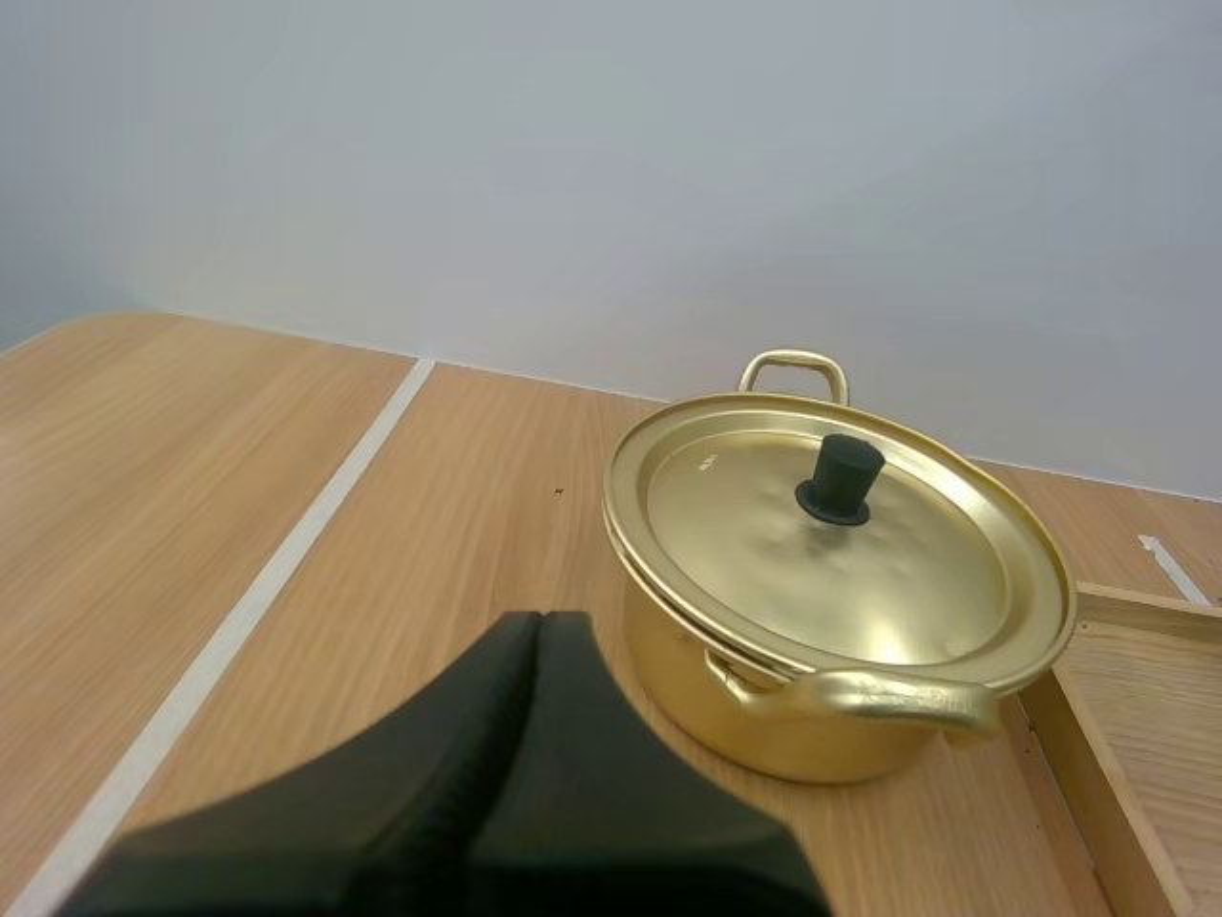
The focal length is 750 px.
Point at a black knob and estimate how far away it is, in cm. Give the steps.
Position in the image: (850, 463)
Opposite edges: (827, 520), (852, 437)
Apparent size = √((852 - 827)² + (520 - 437)²) = 87 px
True size ≈ 3.1 cm
Distance = focal length · true size / apparent size = 750 · 3.1 / 87 = 26.7 cm
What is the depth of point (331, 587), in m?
0.302
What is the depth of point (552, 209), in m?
0.423
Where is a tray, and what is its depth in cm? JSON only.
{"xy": [1127, 715], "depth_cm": 29.9}
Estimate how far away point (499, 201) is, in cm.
42.4
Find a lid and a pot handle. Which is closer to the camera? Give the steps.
Lid: pixel (892, 558), depth ≈ 25.2 cm
Pot handle: pixel (961, 707), depth ≈ 20.2 cm
Depths: 20.2 < 25.2
Closer to the camera: pot handle
